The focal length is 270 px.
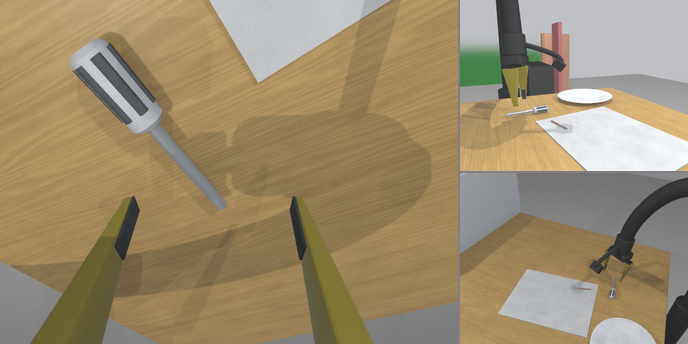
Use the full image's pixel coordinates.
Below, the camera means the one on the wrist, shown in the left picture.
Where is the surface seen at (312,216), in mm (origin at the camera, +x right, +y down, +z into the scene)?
(71, 37, 226)

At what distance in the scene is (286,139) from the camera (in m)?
0.175

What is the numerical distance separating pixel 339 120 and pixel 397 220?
129mm

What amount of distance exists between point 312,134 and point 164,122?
0.308 feet

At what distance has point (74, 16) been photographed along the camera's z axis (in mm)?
125

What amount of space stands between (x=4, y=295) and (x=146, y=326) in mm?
2084

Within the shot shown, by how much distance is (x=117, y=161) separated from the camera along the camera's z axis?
180 mm

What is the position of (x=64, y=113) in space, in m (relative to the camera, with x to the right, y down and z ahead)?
(-0.097, -0.034, 0.156)

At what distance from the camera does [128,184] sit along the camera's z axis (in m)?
0.194

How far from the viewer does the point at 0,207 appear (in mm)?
203

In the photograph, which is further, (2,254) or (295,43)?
(2,254)

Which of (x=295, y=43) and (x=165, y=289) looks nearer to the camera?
(x=295, y=43)

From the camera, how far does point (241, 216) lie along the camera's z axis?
222 mm

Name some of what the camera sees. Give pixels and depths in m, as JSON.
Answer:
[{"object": "screwdriver", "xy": [133, 104], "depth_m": 0.132}]

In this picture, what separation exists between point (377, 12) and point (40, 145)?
0.205m

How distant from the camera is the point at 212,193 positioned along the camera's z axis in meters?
0.183

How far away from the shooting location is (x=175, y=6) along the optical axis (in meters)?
0.124

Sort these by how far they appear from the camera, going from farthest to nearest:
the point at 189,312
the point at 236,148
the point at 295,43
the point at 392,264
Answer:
the point at 189,312
the point at 392,264
the point at 236,148
the point at 295,43
